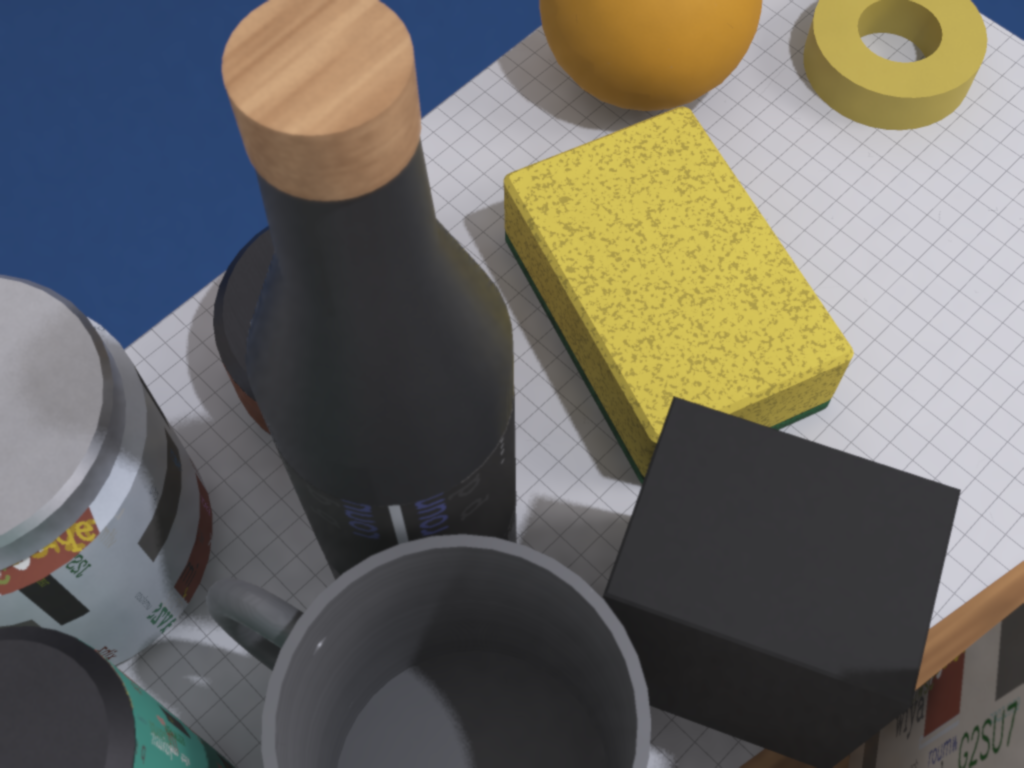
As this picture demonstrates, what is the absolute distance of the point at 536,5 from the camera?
1.472 metres

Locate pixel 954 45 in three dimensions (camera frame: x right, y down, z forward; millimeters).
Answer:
(168, -128, 468)

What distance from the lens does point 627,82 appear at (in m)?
0.438

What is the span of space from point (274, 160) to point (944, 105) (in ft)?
1.131

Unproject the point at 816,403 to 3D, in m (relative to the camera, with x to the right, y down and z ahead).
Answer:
(0.101, 0.006, 0.411)

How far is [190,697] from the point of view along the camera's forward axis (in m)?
0.379

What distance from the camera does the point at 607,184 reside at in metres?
0.417

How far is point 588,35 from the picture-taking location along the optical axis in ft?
1.413

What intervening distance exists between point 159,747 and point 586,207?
0.226m

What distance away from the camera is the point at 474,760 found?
0.366 m

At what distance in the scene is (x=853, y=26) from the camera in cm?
47.3

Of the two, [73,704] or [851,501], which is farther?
[851,501]

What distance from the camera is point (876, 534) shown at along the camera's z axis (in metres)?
0.305

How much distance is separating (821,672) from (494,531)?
0.094 m

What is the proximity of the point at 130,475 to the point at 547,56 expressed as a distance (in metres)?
0.257

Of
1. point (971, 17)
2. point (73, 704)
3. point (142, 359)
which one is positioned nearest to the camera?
point (73, 704)

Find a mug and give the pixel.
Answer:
(444,664)

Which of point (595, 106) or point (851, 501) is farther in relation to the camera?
point (595, 106)
